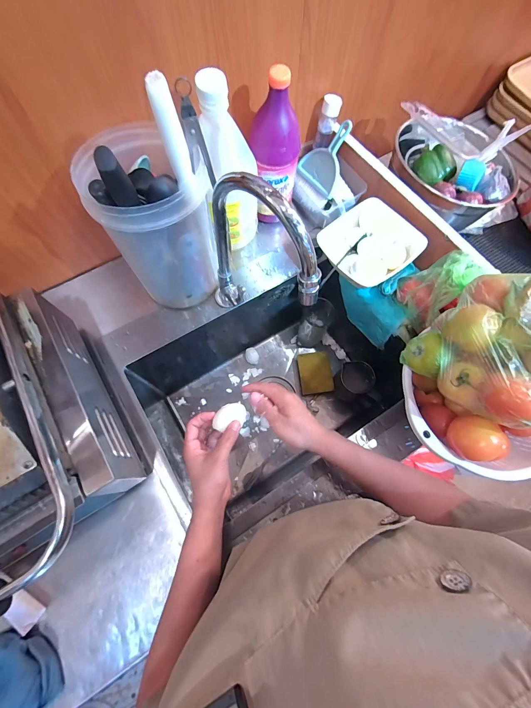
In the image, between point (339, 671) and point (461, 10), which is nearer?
point (339, 671)

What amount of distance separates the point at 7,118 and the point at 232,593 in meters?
0.564

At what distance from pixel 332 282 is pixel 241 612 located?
553 millimetres

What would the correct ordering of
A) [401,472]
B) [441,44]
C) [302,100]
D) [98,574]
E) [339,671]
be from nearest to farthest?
[339,671], [401,472], [98,574], [302,100], [441,44]

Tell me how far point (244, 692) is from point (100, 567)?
340 millimetres

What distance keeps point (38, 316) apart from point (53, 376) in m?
0.096

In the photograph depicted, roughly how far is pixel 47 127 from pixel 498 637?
2.081ft

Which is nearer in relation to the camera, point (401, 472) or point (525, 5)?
point (401, 472)

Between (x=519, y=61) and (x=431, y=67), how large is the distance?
385 mm

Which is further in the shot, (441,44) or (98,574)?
(441,44)

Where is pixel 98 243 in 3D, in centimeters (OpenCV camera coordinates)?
(-30.7, -20.3, 55.2)

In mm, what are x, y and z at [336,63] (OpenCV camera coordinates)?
(125, -511, 529)

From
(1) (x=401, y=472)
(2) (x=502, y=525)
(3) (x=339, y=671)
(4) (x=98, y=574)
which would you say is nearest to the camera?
(3) (x=339, y=671)

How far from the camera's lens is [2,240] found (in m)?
0.465

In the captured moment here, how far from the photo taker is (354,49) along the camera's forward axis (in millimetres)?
530

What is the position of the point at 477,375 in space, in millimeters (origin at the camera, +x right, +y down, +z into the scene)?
(245, 25, 347)

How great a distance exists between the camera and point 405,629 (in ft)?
0.541

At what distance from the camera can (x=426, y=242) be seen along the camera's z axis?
516mm

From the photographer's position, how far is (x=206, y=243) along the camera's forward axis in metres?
0.469

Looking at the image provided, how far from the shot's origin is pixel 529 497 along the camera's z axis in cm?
120.1

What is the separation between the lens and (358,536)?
0.227 metres

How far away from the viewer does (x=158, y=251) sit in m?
0.421

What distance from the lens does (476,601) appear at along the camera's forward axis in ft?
0.555
